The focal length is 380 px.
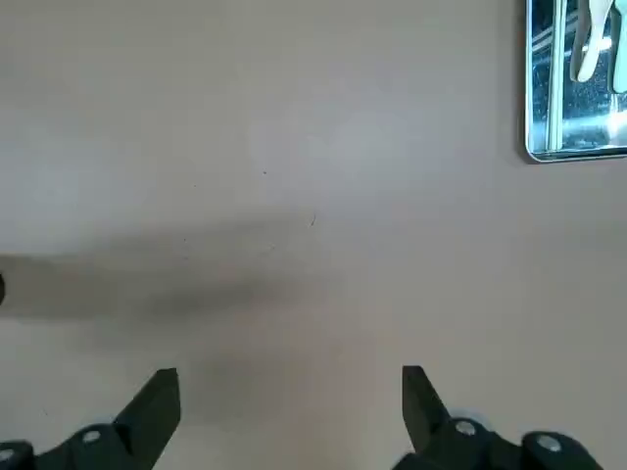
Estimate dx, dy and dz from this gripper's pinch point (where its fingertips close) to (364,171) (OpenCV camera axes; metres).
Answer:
(0.082, -0.149, 0.398)

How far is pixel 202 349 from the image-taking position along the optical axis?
589 mm

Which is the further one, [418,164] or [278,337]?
[278,337]

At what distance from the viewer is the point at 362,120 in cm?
54.3

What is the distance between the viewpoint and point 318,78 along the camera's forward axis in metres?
0.534

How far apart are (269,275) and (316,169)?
0.567 feet

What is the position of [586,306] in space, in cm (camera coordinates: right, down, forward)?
(42.4, 11.0, 58.8)

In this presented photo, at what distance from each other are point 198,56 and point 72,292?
15.65 inches

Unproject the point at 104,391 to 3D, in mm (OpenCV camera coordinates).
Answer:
(-334, 245, 597)

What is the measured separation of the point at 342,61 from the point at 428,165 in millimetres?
193

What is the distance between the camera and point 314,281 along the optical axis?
1.890 feet

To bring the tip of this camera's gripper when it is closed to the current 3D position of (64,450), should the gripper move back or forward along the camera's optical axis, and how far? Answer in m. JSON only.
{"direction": "back", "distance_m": 0.062}

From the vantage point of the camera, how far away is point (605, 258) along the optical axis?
577 millimetres

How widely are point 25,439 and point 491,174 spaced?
0.836 m

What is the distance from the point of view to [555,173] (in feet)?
1.829

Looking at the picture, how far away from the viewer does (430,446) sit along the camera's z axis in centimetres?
9.3

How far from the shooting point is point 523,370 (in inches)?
23.69

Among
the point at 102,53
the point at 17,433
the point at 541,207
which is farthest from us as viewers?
the point at 17,433

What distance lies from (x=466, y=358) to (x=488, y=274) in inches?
5.48

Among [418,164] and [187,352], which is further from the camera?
[187,352]

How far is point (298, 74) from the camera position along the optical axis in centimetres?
53.3

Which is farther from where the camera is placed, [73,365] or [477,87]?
[73,365]

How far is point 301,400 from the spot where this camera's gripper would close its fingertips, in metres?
0.494

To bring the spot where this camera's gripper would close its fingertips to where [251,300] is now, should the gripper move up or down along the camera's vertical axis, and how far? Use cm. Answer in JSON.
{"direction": "down", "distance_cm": 4.2}

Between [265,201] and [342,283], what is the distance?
6.64 inches

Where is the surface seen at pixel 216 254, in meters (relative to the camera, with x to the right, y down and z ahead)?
(-0.148, 0.026, 0.568)

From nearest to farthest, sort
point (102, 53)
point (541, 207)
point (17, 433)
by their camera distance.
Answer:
point (102, 53)
point (541, 207)
point (17, 433)
